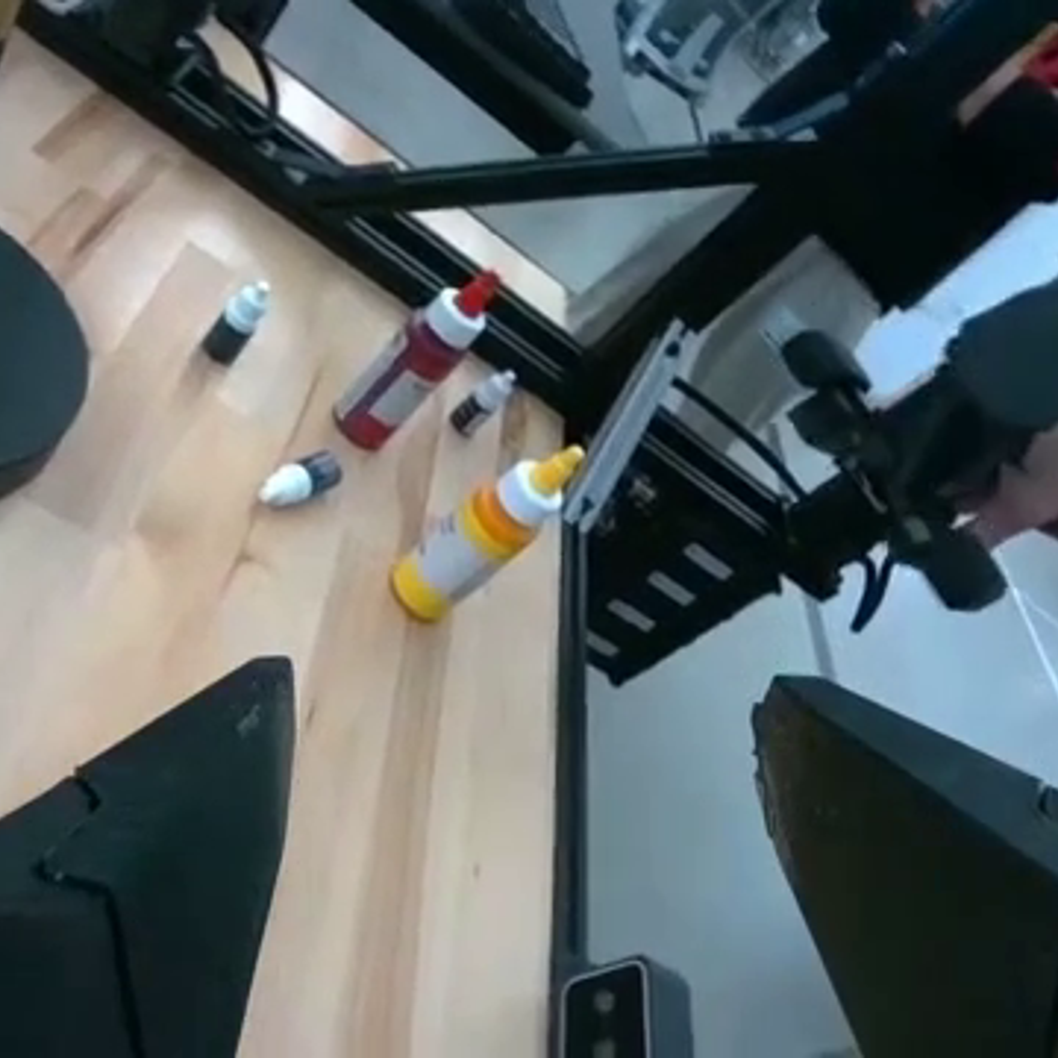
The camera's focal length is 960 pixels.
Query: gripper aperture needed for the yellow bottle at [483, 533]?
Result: Approx. 32 millimeters
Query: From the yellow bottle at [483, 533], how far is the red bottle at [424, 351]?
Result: Approx. 105 millimeters
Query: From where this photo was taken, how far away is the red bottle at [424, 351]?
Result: Approx. 475 millimeters
